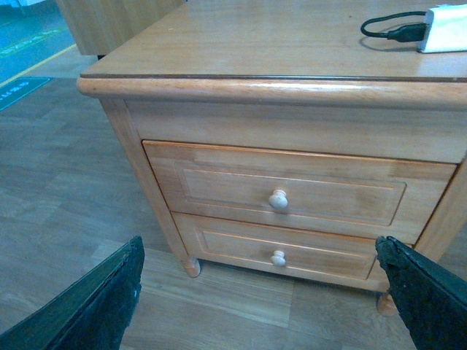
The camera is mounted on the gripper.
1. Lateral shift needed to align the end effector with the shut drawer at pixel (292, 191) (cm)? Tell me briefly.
Maybe 6.8 centimeters to the right.
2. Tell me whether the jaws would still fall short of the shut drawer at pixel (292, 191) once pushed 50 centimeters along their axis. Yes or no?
No.
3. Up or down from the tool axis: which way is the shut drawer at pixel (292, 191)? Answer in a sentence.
Move the gripper down.
